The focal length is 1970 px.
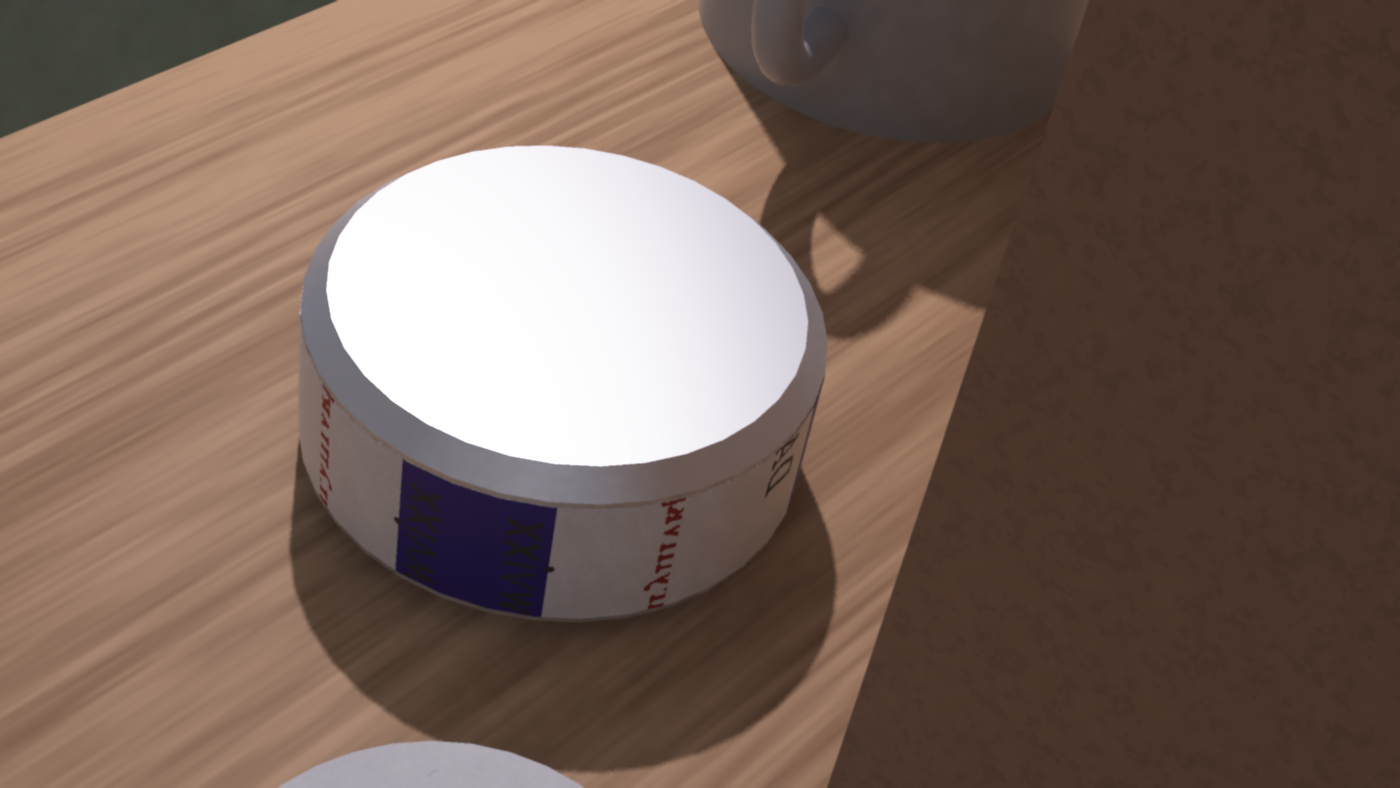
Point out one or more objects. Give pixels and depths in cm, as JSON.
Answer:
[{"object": "can", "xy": [556, 382], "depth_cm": 29.9}]

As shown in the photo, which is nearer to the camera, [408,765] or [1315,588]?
[1315,588]

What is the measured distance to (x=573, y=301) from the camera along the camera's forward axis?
313mm

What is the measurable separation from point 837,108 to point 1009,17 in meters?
0.04

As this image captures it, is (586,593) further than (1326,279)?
Yes

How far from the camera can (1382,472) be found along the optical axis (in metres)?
0.18

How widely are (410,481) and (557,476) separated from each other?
0.075 ft

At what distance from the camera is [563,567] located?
297 mm

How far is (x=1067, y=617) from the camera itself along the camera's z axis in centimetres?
22.0

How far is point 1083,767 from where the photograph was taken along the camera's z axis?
0.756 feet

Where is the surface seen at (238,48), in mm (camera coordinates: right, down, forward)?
(-96, -72, 408)

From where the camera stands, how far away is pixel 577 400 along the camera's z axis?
0.974 ft

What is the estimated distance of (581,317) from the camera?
0.31 metres

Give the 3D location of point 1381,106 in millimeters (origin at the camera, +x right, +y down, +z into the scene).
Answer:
(58, -24, 167)

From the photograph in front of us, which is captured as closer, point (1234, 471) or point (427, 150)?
point (1234, 471)

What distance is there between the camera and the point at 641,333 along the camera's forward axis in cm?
31.0

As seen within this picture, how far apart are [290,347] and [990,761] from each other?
16.0 cm

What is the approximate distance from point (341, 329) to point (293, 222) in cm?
7.7
